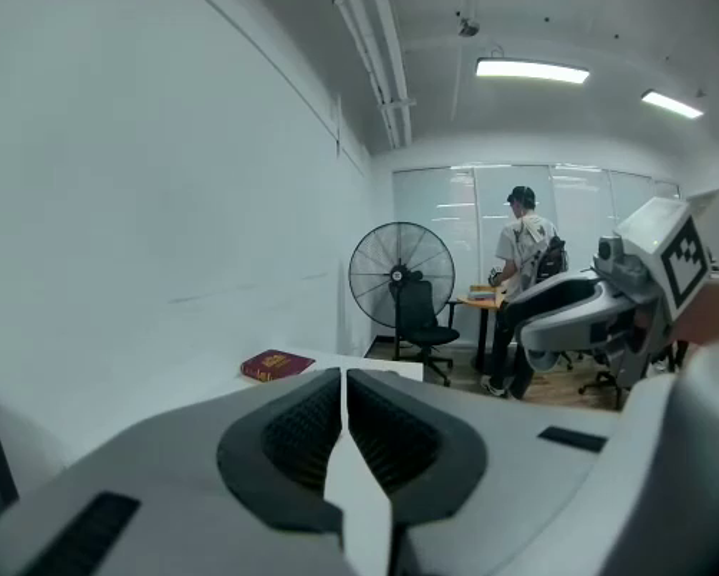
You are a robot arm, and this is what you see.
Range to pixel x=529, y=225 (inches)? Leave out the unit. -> 49.1
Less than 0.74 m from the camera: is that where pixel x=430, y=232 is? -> No.
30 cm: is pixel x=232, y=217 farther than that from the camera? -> Yes.
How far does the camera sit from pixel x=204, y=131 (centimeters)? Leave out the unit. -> 45.7
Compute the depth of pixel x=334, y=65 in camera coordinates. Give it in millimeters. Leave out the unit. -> 1379
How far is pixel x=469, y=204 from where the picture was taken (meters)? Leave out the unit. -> 2.567
